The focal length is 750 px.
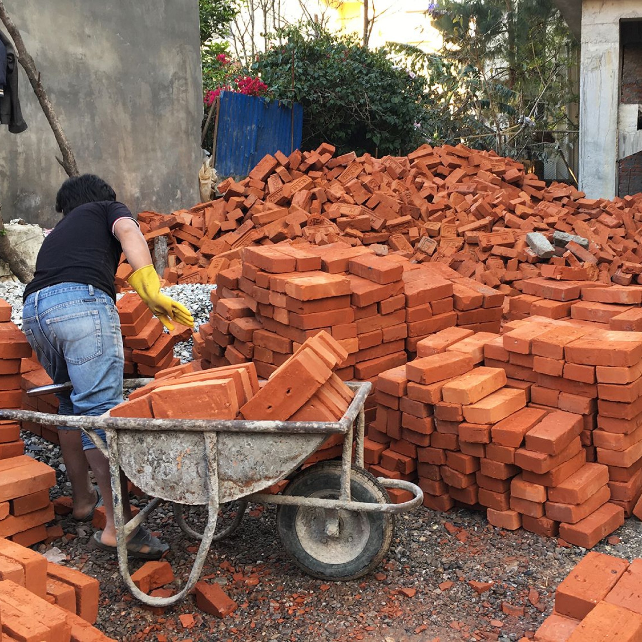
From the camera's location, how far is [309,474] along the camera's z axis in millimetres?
3857

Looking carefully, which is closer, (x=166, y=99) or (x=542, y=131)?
(x=166, y=99)

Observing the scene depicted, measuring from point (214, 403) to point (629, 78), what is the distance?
16793mm

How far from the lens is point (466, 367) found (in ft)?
15.6

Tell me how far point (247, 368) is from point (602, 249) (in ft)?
24.1

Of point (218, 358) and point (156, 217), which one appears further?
point (156, 217)

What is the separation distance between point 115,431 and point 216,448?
499 millimetres

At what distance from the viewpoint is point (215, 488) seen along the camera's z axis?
353 centimetres

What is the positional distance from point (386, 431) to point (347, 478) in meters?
1.23

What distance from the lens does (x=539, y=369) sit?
4.60m

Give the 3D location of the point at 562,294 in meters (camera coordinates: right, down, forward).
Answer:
(1.93, -0.21, 5.98)

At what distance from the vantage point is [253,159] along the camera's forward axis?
15242 mm

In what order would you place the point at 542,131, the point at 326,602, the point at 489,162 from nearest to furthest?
the point at 326,602 < the point at 489,162 < the point at 542,131

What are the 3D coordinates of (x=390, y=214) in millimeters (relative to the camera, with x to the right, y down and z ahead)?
(955, -1462, 10297)

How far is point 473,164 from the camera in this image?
12844 mm

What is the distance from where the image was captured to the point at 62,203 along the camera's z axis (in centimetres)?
439

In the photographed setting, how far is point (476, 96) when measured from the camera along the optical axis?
19.3m

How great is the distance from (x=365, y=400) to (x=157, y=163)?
907 cm

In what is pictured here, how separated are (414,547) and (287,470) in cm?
107

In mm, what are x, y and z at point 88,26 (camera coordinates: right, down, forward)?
(-3530, -4464, 11359)

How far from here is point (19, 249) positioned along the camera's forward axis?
9211 millimetres

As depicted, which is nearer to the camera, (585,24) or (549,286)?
(549,286)

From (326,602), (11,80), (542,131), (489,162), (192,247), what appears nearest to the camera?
(326,602)
